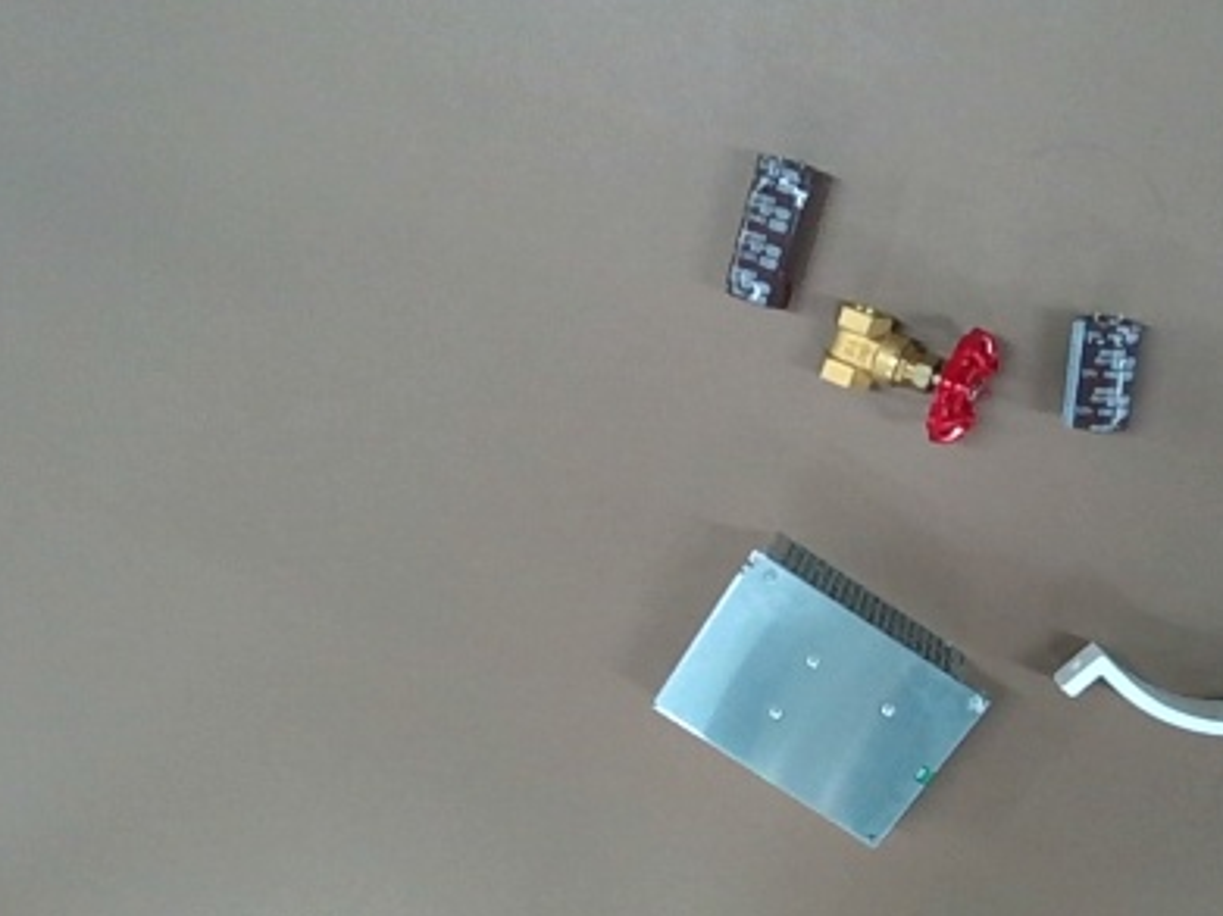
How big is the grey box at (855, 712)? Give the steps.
True span ≈ 12.9 cm
Edges: (712, 617), (938, 768)
Apparent span = sqrt((938 - 712)^2 + (768 - 617)^2) = 272 px
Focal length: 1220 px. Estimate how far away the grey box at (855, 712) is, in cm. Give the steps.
Depth = focal length * true span / apparent span = 1220 * 12.9 / 272 = 57.9 cm
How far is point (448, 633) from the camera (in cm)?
63.9
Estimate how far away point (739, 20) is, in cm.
52.3
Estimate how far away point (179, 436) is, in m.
0.628
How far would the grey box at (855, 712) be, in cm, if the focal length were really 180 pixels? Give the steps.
Depth = focal length * true span / apparent span = 180 * 12.9 / 272 = 8.5 cm
